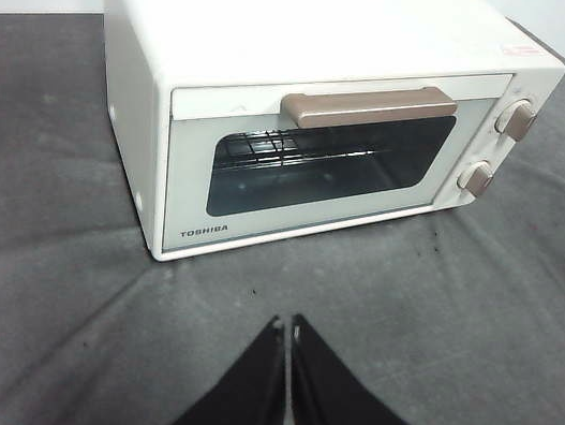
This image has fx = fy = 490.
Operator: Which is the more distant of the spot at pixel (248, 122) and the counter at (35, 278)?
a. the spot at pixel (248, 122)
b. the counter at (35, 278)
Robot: b. the counter at (35, 278)
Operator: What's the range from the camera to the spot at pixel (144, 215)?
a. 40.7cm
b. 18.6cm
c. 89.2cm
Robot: a. 40.7cm
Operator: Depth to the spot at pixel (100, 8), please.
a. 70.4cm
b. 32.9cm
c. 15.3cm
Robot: a. 70.4cm
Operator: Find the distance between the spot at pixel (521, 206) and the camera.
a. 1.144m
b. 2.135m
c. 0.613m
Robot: c. 0.613m
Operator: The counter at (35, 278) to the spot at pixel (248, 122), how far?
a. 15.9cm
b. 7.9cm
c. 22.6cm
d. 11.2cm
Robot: c. 22.6cm
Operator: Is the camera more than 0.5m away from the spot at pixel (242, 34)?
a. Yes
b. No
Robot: b. No
